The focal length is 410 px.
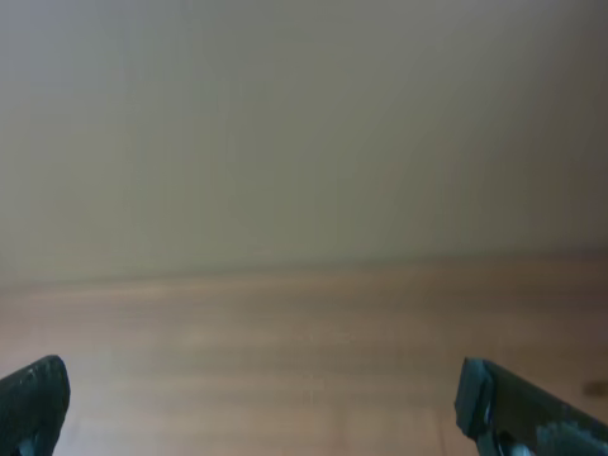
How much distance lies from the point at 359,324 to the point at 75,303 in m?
0.533

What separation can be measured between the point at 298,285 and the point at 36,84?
53.0 centimetres

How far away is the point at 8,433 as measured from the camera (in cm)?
7.0

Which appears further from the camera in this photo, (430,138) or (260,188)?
(260,188)

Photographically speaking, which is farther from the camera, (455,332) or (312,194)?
(312,194)

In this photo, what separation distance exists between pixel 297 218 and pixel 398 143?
7.99 inches

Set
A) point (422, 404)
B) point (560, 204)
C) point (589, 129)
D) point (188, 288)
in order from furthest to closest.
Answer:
point (188, 288), point (560, 204), point (589, 129), point (422, 404)

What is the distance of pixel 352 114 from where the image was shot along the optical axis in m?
0.611

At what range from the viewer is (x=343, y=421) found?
0.467 meters

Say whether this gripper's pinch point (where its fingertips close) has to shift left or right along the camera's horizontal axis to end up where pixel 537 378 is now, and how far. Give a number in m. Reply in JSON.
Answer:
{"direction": "right", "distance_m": 0.273}

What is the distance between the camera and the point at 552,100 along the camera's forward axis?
1.932 ft

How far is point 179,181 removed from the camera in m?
0.681

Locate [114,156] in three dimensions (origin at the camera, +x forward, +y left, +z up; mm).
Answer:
(661, 317, 120)

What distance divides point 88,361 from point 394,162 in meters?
0.561

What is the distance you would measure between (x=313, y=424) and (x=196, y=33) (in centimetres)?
52.9

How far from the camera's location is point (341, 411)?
0.479 metres

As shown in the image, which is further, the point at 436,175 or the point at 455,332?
the point at 436,175

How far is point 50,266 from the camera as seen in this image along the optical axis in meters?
0.790

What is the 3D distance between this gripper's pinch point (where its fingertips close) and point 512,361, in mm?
505

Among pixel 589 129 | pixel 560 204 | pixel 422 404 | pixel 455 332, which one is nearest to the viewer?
pixel 422 404

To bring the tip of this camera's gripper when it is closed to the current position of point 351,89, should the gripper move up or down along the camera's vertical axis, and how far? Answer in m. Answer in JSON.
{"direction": "up", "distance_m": 0.233}

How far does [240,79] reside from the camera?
592mm

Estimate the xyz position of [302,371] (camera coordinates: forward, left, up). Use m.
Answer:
(0.537, 0.003, -0.187)

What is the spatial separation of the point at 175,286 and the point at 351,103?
450 millimetres

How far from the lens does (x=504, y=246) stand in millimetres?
707

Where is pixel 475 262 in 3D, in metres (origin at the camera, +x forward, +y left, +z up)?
(0.693, -0.278, -0.057)

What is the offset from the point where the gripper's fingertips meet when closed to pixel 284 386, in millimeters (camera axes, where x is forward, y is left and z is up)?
(423, 17, -166)
